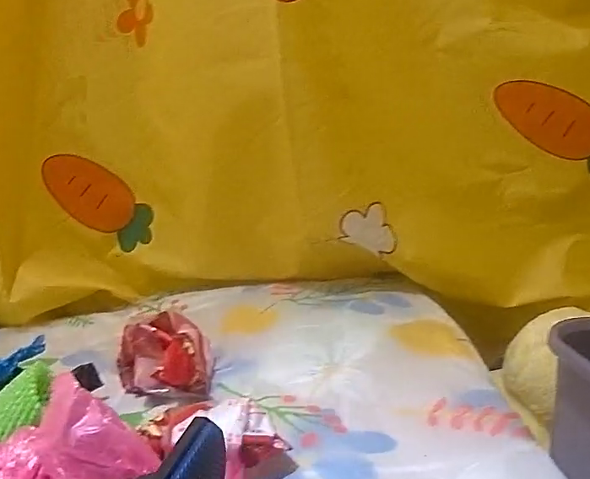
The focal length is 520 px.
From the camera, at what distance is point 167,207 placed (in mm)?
605

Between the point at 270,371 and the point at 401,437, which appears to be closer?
the point at 401,437

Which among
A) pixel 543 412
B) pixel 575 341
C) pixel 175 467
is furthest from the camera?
pixel 543 412

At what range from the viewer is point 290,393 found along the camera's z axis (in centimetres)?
39.3

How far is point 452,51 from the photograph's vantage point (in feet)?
1.78

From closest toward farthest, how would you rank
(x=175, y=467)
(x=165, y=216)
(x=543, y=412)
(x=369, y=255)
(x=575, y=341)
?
1. (x=175, y=467)
2. (x=575, y=341)
3. (x=543, y=412)
4. (x=369, y=255)
5. (x=165, y=216)

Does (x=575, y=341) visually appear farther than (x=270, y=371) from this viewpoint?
No

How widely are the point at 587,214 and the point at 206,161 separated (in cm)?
43.9

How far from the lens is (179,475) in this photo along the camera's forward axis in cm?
9.2

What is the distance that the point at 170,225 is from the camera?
0.61 m

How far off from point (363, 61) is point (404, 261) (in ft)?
0.70

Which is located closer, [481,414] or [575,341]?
[575,341]

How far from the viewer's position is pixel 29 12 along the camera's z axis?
536 millimetres

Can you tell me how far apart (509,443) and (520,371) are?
7.09 inches

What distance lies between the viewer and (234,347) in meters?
0.47

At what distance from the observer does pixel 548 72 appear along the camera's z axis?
20.21 inches

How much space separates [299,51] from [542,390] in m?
0.39

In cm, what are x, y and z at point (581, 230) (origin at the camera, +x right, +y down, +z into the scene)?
(33.7, -1.6, 55.4)

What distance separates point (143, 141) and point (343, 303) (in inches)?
11.80

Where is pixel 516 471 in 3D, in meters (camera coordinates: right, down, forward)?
(0.125, 0.136, 0.261)

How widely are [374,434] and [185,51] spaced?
406 millimetres

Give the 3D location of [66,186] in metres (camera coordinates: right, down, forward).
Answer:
(-0.292, -0.070, 0.613)

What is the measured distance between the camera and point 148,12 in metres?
0.54
